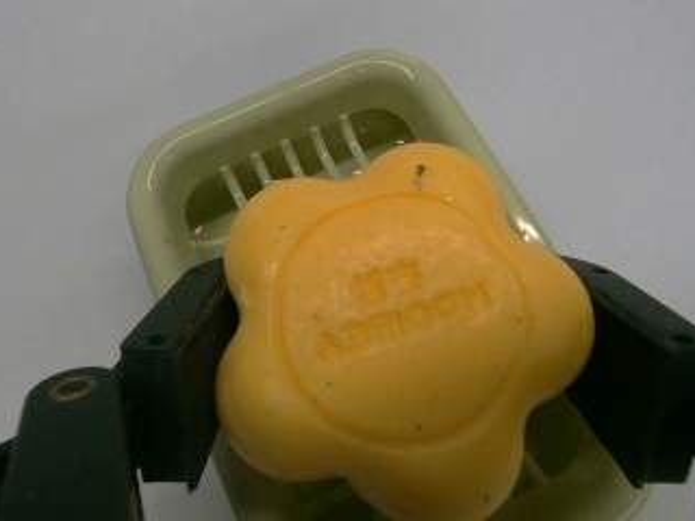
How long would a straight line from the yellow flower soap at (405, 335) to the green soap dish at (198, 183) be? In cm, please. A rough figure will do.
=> 8
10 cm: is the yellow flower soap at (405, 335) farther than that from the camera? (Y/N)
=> N
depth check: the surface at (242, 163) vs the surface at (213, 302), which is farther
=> surface at (242, 163)
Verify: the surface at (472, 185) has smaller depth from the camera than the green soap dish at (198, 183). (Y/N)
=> Y
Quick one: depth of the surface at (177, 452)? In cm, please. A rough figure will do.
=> 7
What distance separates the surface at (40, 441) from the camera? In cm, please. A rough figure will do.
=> 6
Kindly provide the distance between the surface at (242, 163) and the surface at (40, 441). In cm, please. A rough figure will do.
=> 9
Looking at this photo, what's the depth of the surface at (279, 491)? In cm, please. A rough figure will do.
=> 10
